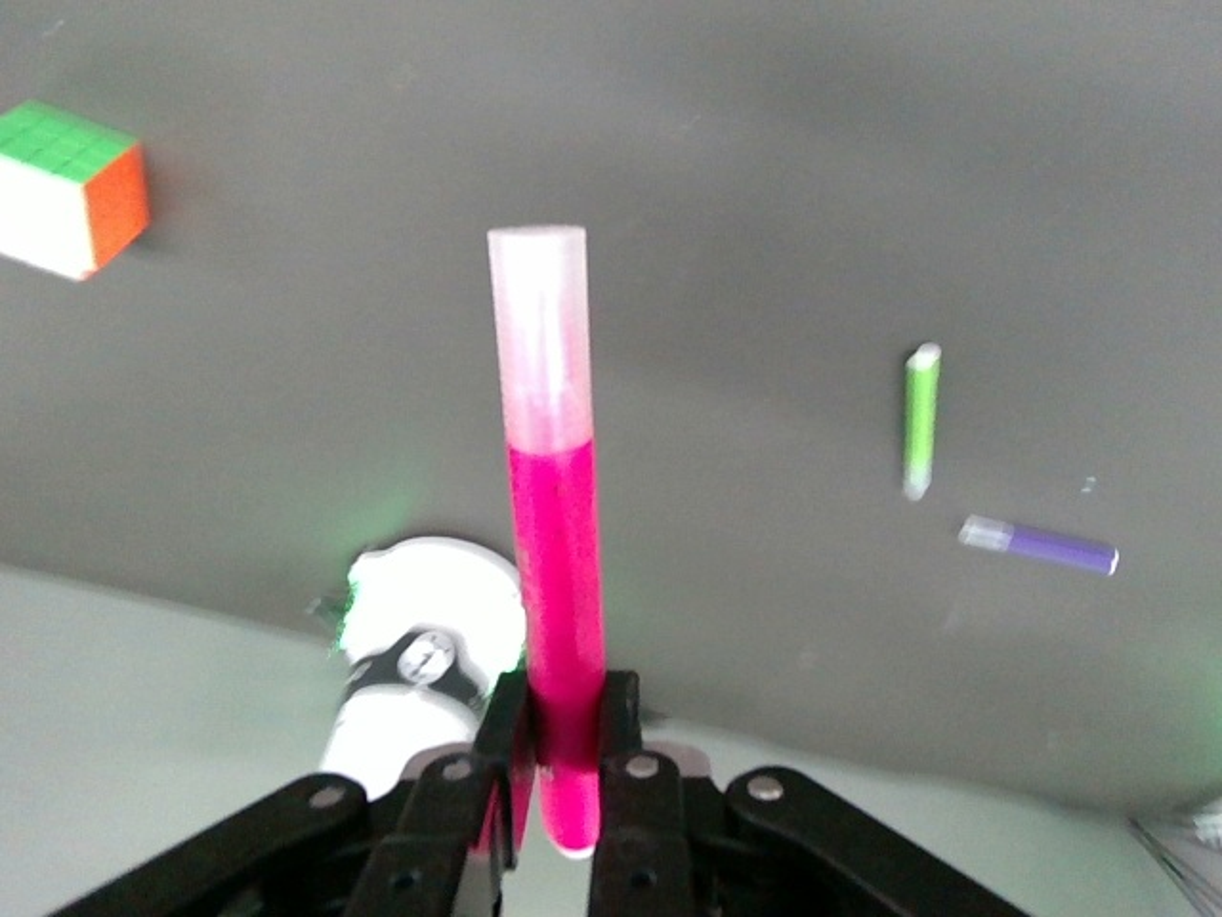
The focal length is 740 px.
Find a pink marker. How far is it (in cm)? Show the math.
Pixel: (548, 556)
Opposite edges: (516, 544), (597, 538)
Span in pixels = sqrt((597 - 516)^2 + (544 - 538)^2) = 81 px
True span ≈ 1.6 cm
Distance = focal length * true span / span in pixels = 740 * 1.6 / 81 = 14.6 cm
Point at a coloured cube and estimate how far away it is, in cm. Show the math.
Pixel: (69, 190)
Opposite edges: (75, 115), (75, 279)
Span in pixels = 279 - 115 = 164 px
True span ≈ 9.5 cm
Distance = focal length * true span / span in pixels = 740 * 9.5 / 164 = 42.9 cm
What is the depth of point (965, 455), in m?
0.547
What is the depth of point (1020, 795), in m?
0.952
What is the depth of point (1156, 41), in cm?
35.0
